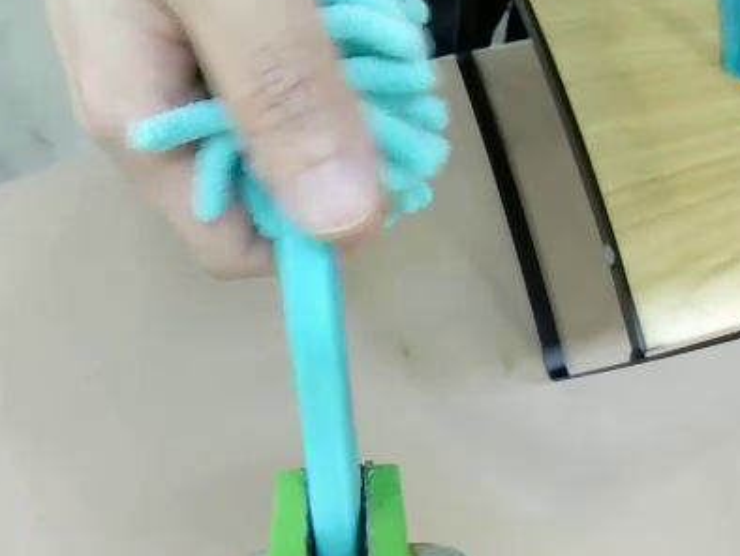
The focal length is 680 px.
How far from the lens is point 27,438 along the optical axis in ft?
1.267

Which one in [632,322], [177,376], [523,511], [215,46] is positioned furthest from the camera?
[177,376]

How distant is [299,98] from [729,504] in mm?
374

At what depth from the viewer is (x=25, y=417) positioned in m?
0.389

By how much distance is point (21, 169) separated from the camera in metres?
1.410

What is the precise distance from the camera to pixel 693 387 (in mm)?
366

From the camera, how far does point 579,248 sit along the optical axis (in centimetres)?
38.6

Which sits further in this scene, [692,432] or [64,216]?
[64,216]

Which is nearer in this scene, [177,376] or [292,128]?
[292,128]

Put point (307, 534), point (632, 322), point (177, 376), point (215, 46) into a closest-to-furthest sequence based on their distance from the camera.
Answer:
point (215, 46), point (307, 534), point (632, 322), point (177, 376)

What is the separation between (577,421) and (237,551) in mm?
208

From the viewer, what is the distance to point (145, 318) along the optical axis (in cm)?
39.5

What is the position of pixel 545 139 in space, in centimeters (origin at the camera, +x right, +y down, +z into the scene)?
(10.7, -8.3, 40.0)

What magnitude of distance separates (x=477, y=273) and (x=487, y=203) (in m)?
0.042

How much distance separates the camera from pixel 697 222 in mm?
223

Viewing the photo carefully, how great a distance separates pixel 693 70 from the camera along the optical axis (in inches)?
9.20

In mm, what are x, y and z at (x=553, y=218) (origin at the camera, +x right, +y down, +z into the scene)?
(108, -35, 391)

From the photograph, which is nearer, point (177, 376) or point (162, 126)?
point (162, 126)

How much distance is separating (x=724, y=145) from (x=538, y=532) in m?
0.233

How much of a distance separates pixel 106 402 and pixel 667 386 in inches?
13.13

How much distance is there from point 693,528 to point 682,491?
0.96 inches

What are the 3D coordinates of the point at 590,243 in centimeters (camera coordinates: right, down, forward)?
(13.0, -2.1, 38.7)

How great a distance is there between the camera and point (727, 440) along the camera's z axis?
35.9 centimetres
